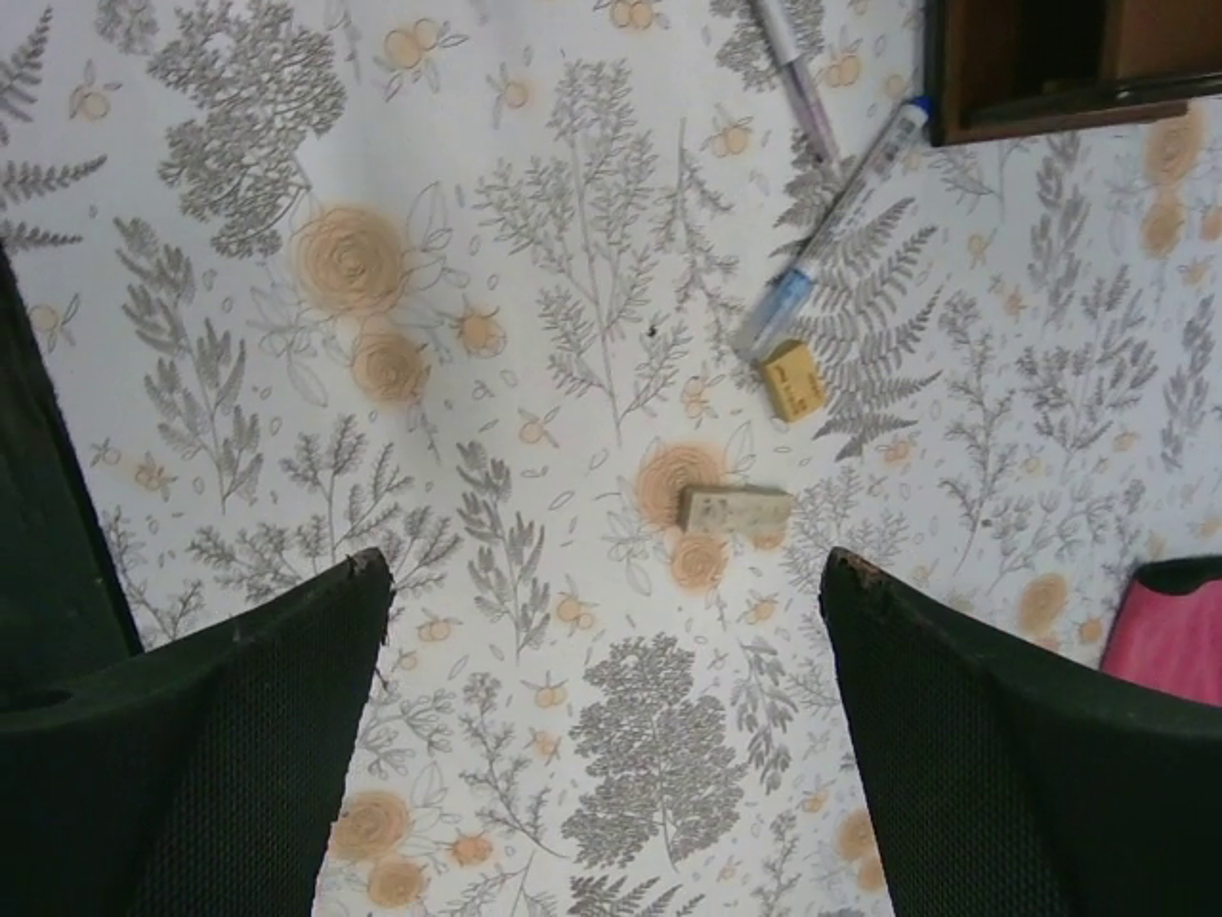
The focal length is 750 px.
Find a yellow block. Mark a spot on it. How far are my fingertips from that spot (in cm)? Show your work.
Where the fingertips would meet: pixel (604, 563), depth ≈ 14.9 cm
Yellow block: pixel (791, 377), depth ≈ 34.0 cm
Forward = object depth − fingertip depth = 34.0 − 14.9 = 19.1 cm
Right of the fingertips ≈ 8.3 cm
Down from the fingertips ≈ -6.0 cm
Distance = √(forward² + right² + down²) = √(19.1² + 8.3² + (-6.0)²) = 21.7 cm
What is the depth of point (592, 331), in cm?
31.8
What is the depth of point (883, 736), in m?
0.115
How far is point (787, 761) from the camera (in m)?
0.430
